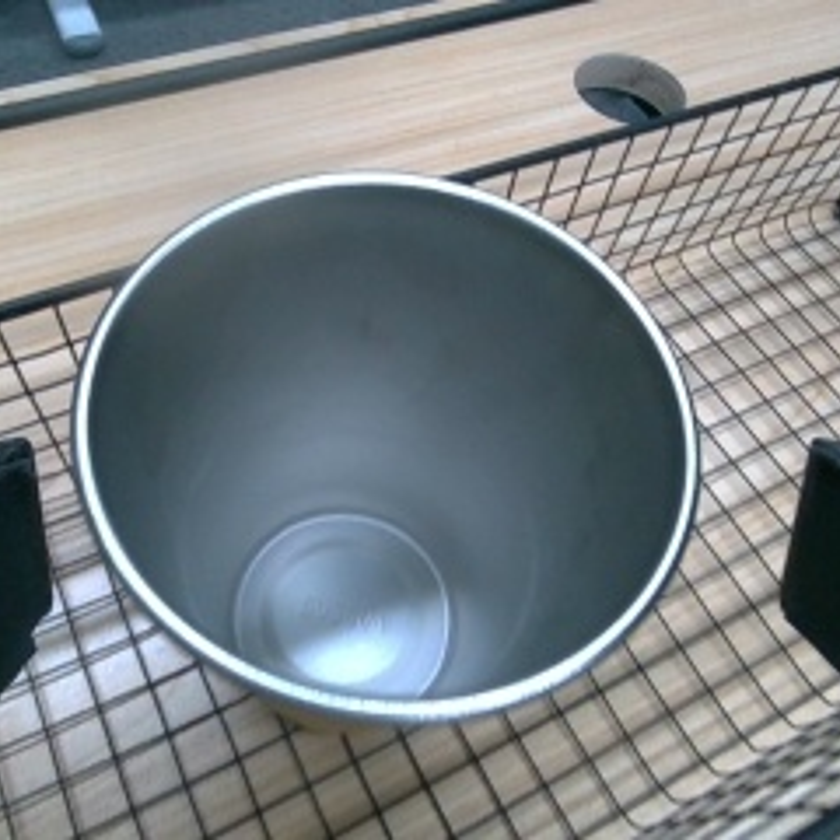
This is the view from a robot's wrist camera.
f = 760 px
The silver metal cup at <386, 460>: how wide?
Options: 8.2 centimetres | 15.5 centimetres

8.2 centimetres

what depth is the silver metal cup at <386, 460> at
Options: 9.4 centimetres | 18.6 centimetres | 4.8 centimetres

18.6 centimetres

